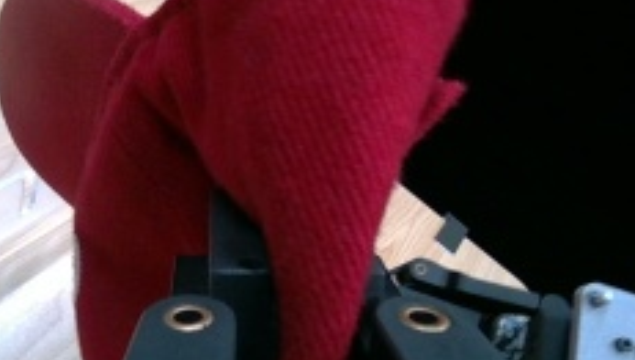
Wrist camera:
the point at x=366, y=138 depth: 7.9 cm.
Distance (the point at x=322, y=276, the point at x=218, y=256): 1.5 cm.
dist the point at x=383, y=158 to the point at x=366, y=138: 0.4 cm.
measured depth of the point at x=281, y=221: 8.0 cm.
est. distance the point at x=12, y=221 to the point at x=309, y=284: 29.4 cm.
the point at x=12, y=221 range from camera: 31.6 cm.
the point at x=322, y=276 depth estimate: 7.9 cm.
